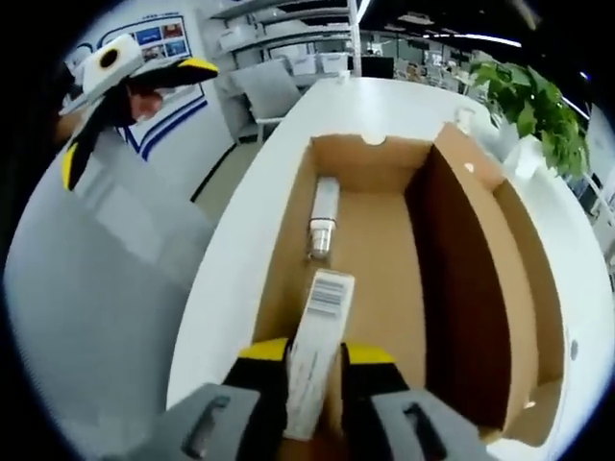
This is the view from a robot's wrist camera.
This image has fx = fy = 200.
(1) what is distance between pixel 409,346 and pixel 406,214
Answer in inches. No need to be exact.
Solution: Approximately 6 inches.
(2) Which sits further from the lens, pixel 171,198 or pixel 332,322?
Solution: I'd go with pixel 171,198.
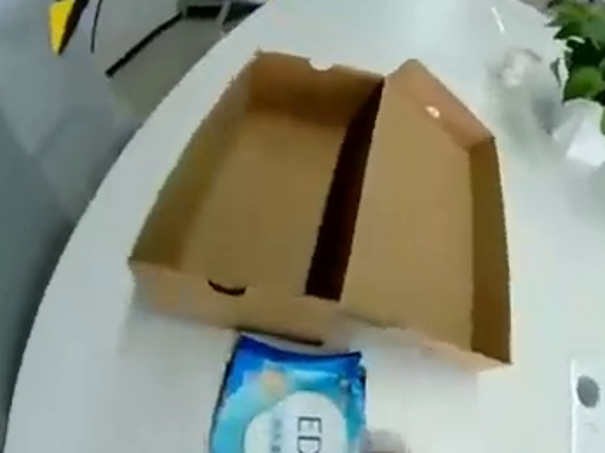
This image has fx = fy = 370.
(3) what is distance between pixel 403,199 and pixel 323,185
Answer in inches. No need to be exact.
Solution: Approximately 4 inches.
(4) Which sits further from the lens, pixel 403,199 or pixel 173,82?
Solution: I'd go with pixel 173,82.
